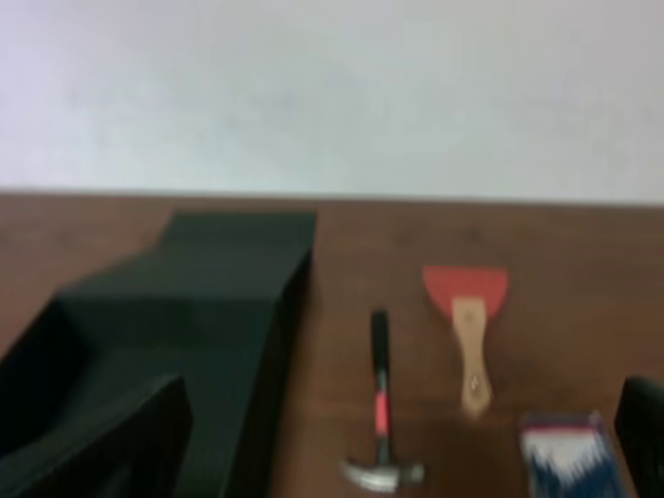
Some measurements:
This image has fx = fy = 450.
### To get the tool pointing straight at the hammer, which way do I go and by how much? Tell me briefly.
Move 1.6 cm left and 23.8 cm down.

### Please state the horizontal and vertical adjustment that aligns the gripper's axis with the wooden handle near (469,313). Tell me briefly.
The gripper should go 6.9 cm right and 18.2 cm down.

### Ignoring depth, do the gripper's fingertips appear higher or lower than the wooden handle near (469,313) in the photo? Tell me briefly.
The gripper's fingertips are lower in the photo.

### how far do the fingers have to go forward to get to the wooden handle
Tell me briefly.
The wooden handle is 32.0 cm ahead.

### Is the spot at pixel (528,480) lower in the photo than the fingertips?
Yes.

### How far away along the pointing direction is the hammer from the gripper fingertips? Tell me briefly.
The hammer is 17.1 cm ahead.

